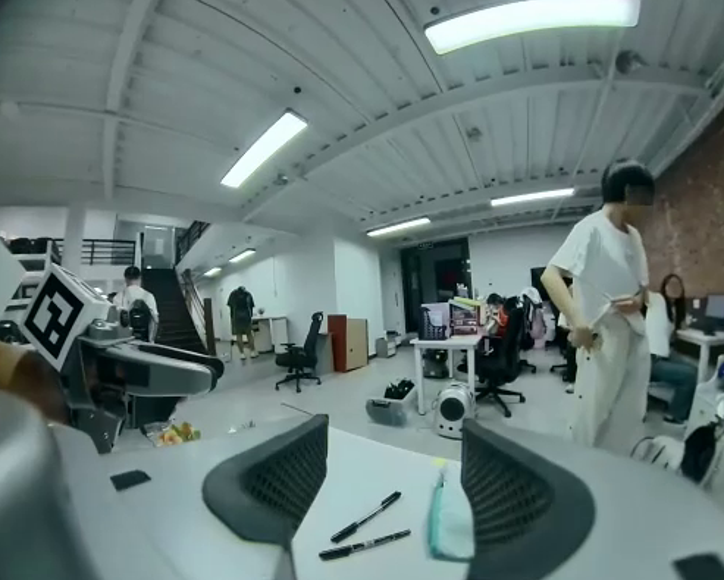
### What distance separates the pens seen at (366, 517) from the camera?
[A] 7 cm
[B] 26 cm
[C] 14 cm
B

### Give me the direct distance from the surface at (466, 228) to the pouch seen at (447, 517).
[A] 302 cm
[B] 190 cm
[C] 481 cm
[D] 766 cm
C

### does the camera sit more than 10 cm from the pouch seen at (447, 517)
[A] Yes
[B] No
A

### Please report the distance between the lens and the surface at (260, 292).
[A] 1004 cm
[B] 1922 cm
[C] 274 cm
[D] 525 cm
D

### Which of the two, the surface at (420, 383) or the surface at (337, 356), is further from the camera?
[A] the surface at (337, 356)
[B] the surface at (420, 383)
A

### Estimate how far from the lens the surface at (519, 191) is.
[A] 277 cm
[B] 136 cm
A

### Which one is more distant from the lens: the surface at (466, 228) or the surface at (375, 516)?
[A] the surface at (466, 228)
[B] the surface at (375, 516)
A

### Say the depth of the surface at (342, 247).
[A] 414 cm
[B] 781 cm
A

